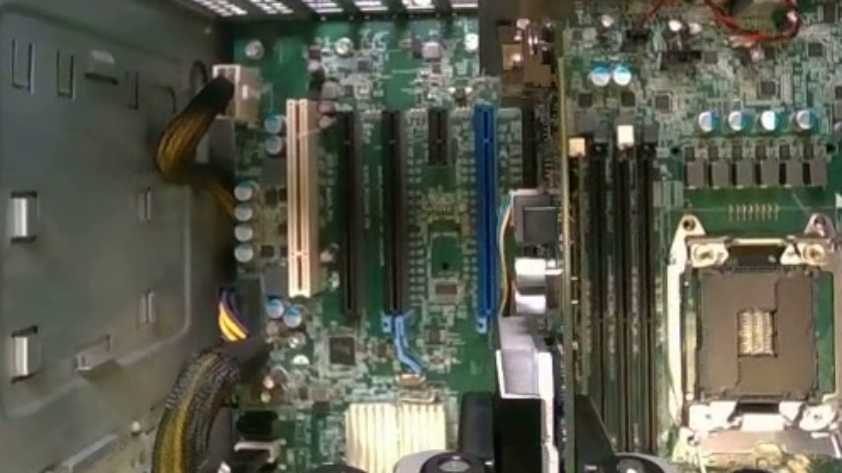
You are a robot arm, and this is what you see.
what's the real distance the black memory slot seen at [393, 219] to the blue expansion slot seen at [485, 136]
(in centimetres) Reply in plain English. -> Straight-line distance, the black memory slot seen at [393, 219] to the blue expansion slot seen at [485, 136]: 5.5 centimetres.
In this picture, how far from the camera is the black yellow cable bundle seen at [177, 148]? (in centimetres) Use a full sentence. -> The black yellow cable bundle seen at [177, 148] sits 23.9 centimetres from the camera.
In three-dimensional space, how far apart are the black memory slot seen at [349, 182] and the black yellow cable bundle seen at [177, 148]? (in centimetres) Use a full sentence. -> The estimated distance from the black yellow cable bundle seen at [177, 148] to the black memory slot seen at [349, 182] is 8.0 centimetres.
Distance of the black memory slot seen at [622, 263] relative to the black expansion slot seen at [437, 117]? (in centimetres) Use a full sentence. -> The 3D distance between the black expansion slot seen at [437, 117] and the black memory slot seen at [622, 263] comes to 10.3 centimetres.
